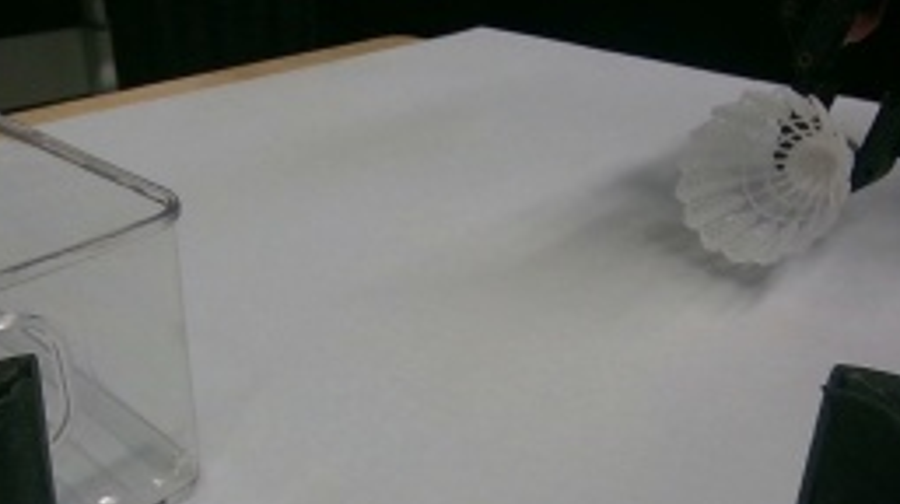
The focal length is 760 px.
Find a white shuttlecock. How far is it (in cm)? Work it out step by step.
Pixel: (768, 159)
Opposite edges: (696, 230), (830, 122)
Size in pixels = √((830 - 696)² + (230 - 122)²) = 172 px
True size ≈ 6.6 cm
Depth = focal length × true size / size in pixels = 760 × 6.6 / 172 = 29.2 cm
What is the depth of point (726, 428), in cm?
23.0
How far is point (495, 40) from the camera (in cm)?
67.6
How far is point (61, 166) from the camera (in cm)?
18.4
